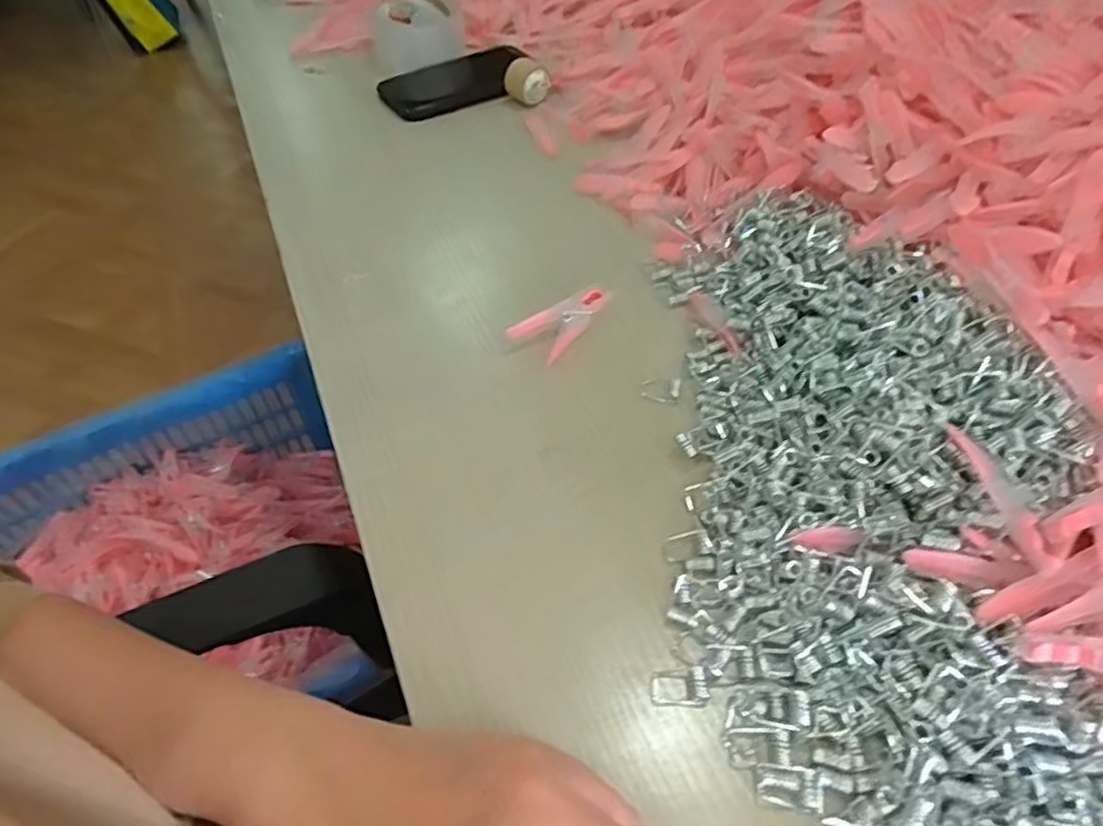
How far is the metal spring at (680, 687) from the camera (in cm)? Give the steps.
Edges: (649, 688), (710, 688)
Actual size: about 2.6 cm
Size in the image = 710 - 649 = 61 px
Focal length: about 690 px
Depth = focal length * actual size / size in the image = 690 * 2.6 / 61 = 29.4 cm
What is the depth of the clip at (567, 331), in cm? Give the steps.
Edges: (510, 341), (608, 292)
Actual size: about 7.0 cm
Size in the image = sqrt((608 - 510)^2 + (341 - 292)^2) = 110 px
Depth = focal length * actual size / size in the image = 690 * 7.0 / 110 = 43.9 cm
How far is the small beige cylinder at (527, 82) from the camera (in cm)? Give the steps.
Edges: (527, 57), (527, 106)
Actual size: about 4.6 cm
Size in the image = 106 - 57 = 49 px
Depth = focal length * actual size / size in the image = 690 * 4.6 / 49 = 64.8 cm
